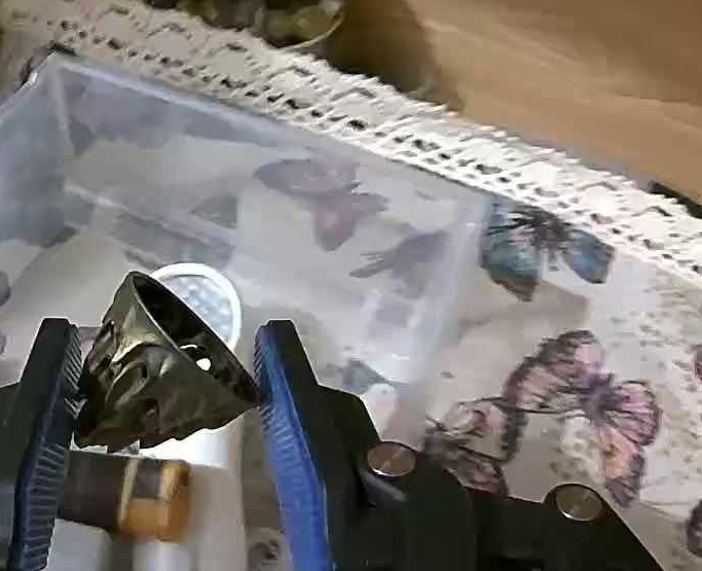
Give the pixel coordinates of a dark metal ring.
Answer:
(159, 376)

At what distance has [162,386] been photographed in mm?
111

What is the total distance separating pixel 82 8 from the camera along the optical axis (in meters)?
0.275

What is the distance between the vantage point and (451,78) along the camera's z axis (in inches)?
14.40

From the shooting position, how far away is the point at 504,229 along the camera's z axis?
0.285m

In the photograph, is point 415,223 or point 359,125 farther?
point 359,125

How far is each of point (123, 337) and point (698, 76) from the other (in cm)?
34.0

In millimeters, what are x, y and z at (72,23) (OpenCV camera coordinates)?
(-139, -134, 282)

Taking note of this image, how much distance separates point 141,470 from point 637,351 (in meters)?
0.215

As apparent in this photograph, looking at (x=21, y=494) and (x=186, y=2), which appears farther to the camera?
(x=186, y=2)

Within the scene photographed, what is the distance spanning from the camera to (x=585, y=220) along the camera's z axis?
299 millimetres

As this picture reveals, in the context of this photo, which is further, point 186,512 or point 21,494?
point 186,512

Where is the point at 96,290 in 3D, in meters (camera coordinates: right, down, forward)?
(-0.098, 0.003, 0.233)

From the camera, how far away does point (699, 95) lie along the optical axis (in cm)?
32.0

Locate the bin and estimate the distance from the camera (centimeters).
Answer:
[15,165], 19.9 centimeters

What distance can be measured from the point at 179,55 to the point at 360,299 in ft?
0.479

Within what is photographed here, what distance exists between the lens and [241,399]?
115 mm

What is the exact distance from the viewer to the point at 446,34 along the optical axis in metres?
0.348

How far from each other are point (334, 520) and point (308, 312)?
17.1 centimetres
